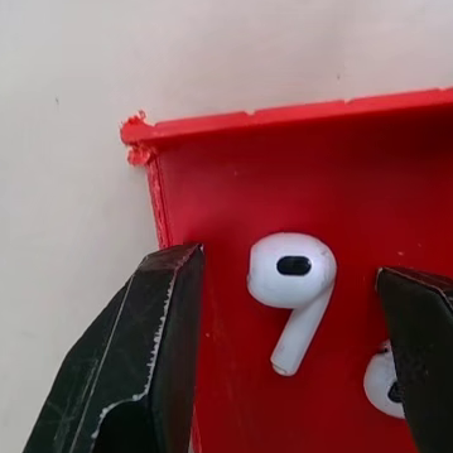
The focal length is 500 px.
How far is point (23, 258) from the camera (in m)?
0.117
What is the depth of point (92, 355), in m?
0.064
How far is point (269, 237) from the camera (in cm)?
10.3
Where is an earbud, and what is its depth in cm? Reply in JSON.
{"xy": [293, 266], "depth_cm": 9.9}
